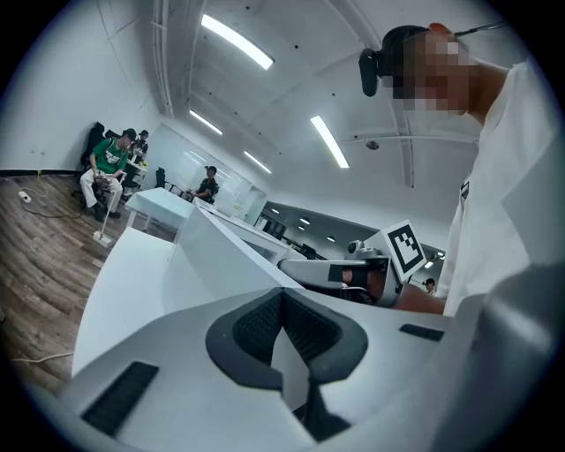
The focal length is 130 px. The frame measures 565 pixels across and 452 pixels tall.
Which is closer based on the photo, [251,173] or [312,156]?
[312,156]

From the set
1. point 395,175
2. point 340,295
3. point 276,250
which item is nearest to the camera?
point 340,295

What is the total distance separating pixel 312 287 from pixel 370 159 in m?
3.678

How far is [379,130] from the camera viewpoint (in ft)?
6.244

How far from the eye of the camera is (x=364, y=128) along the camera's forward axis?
6.864 ft

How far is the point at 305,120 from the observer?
2.778m

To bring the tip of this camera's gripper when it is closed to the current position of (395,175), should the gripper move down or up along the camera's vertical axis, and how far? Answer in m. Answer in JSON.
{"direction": "up", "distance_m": 1.227}

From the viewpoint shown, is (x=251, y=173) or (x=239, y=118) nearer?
(x=239, y=118)

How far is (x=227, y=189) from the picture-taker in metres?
5.099

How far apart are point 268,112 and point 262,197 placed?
3.442 m

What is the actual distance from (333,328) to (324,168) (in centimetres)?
472.5

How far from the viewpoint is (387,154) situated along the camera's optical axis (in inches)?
88.95

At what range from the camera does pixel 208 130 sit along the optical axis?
13.594 ft

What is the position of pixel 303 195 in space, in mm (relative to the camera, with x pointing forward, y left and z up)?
(4672, -795, 998)

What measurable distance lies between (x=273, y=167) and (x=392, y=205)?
15.088ft

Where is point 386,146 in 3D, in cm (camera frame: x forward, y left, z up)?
(209.2, -216.8, 159.6)

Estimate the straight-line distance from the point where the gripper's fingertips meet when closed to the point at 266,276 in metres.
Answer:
0.025

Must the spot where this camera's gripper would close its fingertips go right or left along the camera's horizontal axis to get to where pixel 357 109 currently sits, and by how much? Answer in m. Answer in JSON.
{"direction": "right", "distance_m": 1.404}

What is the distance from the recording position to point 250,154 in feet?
13.661

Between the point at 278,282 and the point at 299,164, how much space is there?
205.62 inches

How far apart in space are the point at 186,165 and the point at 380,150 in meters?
5.844

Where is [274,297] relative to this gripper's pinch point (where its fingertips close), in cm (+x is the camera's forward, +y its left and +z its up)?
(-1.7, 1.3, -0.3)

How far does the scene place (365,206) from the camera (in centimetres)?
308.1

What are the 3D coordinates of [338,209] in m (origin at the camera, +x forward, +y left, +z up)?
(3.596, -1.634, 0.389)

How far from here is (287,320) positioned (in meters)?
0.095

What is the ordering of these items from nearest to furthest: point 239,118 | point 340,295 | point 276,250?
point 340,295, point 276,250, point 239,118

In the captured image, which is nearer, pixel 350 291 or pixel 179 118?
pixel 350 291
